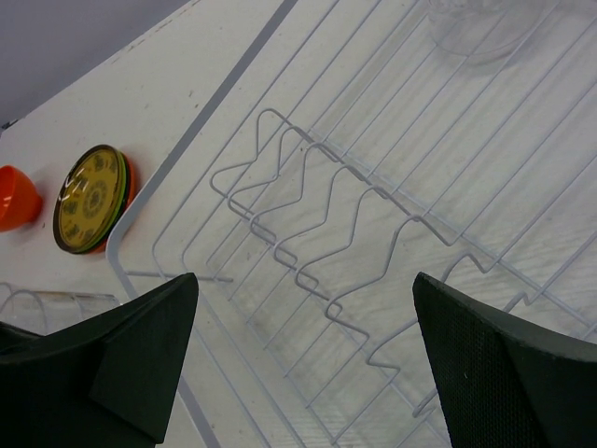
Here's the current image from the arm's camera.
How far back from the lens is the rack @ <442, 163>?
0.298 meters
